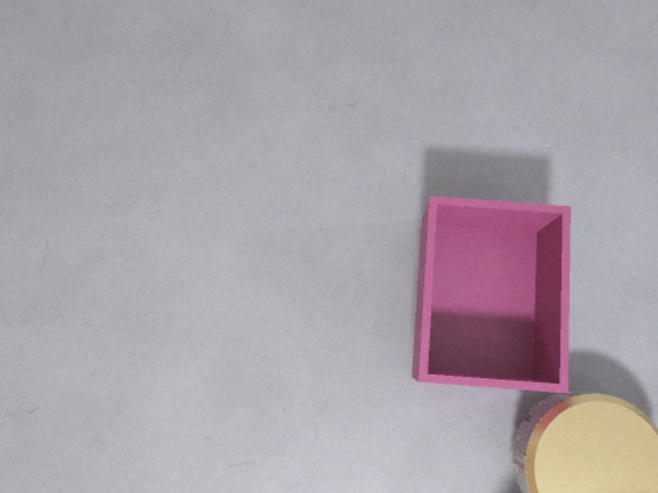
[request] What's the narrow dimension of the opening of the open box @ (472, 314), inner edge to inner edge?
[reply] 7 centimetres
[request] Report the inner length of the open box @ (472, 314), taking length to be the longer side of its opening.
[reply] 10 centimetres
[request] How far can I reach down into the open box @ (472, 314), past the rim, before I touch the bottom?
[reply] 5 centimetres
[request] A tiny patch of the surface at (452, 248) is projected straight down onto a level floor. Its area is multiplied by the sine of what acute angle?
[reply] 90°
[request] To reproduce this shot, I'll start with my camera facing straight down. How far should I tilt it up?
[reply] 13°
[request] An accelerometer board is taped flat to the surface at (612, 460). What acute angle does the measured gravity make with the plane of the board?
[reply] 90°
